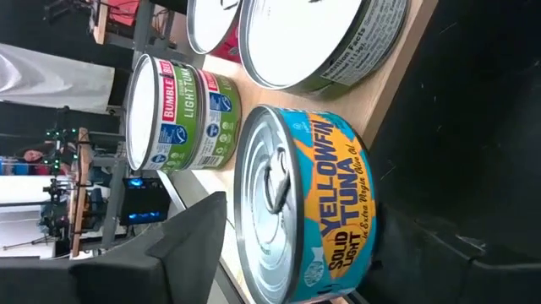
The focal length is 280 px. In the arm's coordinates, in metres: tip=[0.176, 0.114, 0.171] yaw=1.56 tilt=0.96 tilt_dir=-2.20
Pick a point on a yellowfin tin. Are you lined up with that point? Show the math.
Yellowfin tin: pixel (301, 207)
Spot straight below the gripper: (451, 197)
Error right in the picture: about 0.019 m, ignoring height (the point only appears left of the landing spot because of the viewpoint)
Error up in the picture: about -0.001 m
Picture right, in the arm's axes = (cos(yaw), sin(yaw)) = (cos(1.56), sin(1.56)) = (0.011, 1.000)
Picture up, in the arm's axes = (-sin(yaw), cos(yaw)) = (-1.000, 0.011)
Move = error right * picture right + error up * picture up = 0.019 * (0.011, 1.000) + (-0.001) * (-1.000, 0.011) = (0.001, 0.019) m
Goal = tip + move = (0.176, 0.114) + (0.001, 0.019) = (0.177, 0.133) m
Length of the move = sqrt(0.001^2 + 0.019^2) = 0.019 m
Lined up (within 0.02 m)? 0.019 < 0.02, so yes
